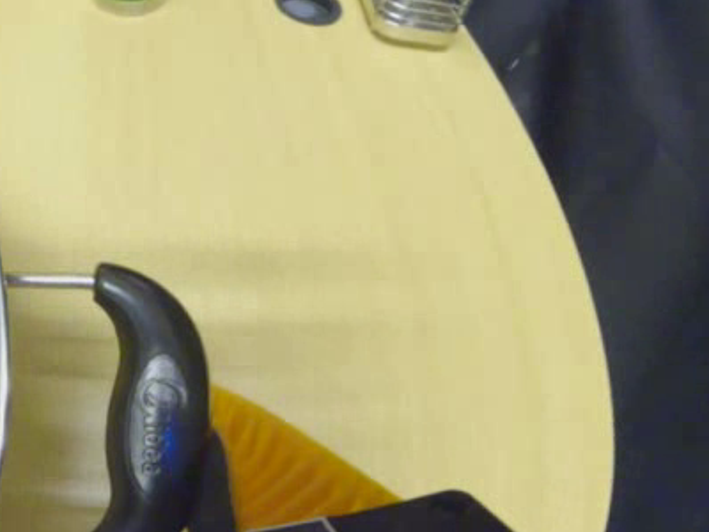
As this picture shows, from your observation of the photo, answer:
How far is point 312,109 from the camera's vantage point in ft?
0.862

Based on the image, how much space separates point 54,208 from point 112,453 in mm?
136

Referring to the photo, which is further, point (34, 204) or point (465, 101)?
point (465, 101)

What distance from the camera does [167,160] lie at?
0.730ft

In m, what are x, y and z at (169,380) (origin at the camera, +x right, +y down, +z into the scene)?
(-0.035, 0.026, 0.108)

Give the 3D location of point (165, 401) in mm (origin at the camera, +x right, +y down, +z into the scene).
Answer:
(-35, 31, 106)

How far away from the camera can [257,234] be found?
0.223 metres

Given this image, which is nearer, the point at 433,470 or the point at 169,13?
the point at 433,470

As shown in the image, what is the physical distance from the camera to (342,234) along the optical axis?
23.7 cm

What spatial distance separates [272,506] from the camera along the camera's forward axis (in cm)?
9.6

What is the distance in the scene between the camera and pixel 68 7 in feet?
0.804

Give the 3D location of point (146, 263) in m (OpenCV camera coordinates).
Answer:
(-0.077, -0.001, 0.201)

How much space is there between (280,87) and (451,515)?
0.230m

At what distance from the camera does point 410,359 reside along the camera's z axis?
224 mm

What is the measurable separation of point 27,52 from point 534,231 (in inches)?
10.71

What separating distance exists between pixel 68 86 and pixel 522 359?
0.250 m

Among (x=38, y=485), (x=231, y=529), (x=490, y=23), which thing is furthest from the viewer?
(x=490, y=23)

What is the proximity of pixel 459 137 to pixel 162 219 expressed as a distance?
0.161 meters

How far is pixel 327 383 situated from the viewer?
0.208 metres

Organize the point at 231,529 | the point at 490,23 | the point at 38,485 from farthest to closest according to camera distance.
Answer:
the point at 490,23, the point at 38,485, the point at 231,529

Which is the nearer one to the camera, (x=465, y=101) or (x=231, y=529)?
(x=231, y=529)

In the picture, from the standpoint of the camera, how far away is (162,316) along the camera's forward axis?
0.362ft

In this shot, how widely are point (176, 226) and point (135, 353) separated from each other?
0.374 ft
